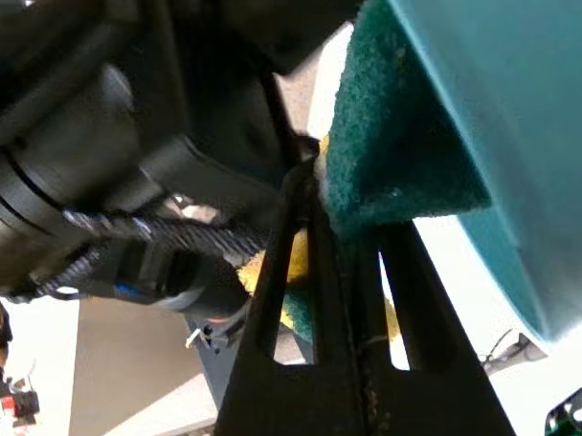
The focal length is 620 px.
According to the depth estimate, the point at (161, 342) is one hundred seventy-five centimetres from the camera.
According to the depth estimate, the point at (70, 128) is seventeen centimetres from the camera.
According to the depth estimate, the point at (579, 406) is ninety-nine centimetres from the camera.
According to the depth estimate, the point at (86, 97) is sixteen centimetres from the camera.
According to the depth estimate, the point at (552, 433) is one hundred three centimetres from the camera.
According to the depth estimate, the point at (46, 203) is eighteen centimetres from the camera.
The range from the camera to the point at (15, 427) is one hundred fifty-eight centimetres.
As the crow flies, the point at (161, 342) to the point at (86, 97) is one hundred sixty-six centimetres.
